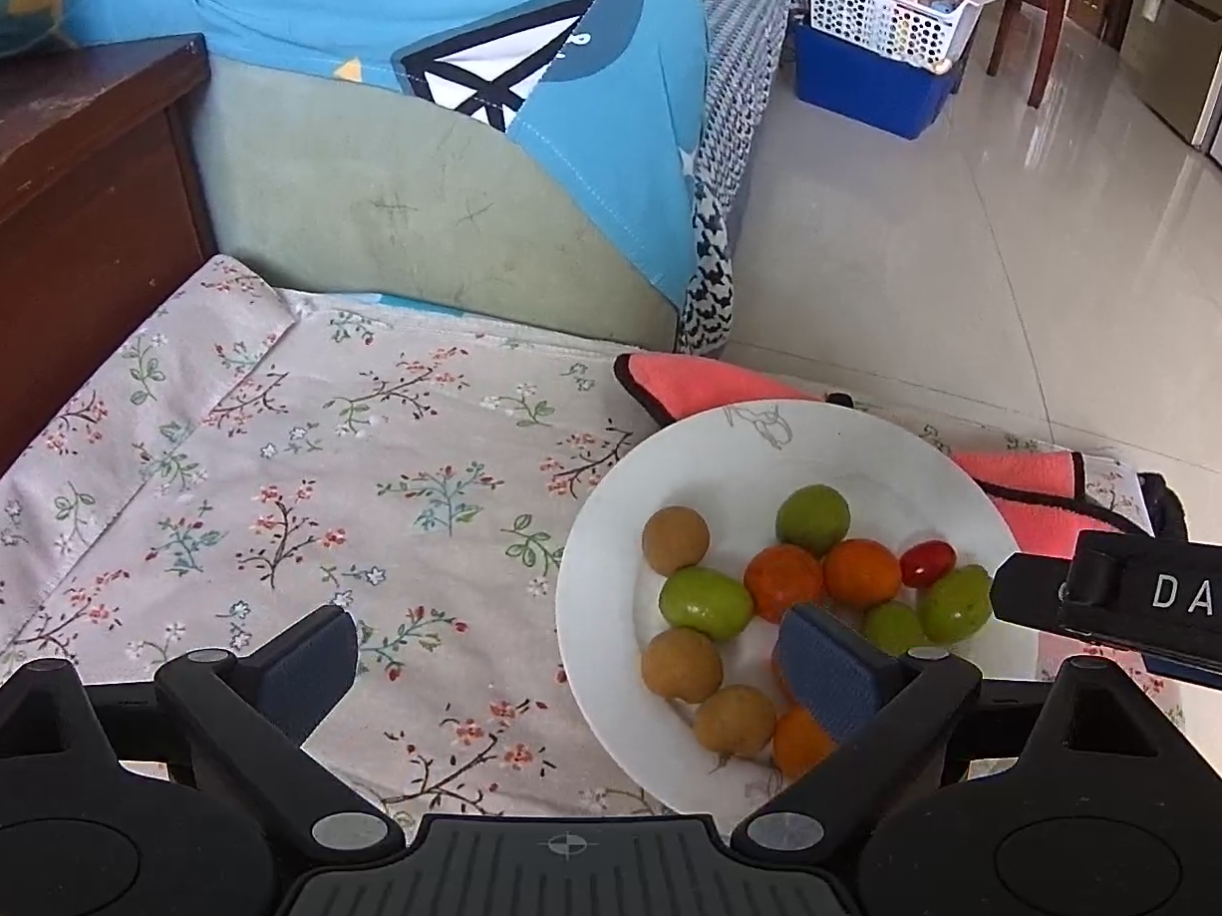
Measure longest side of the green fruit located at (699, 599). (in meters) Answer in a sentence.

The longest measurement of the green fruit located at (699, 599) is around 0.036 m.

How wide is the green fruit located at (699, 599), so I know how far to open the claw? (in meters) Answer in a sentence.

The estimated width of the green fruit located at (699, 599) is 0.023 m.

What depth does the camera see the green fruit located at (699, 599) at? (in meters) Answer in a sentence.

The green fruit located at (699, 599) appears at a camera distance of 0.272 m.

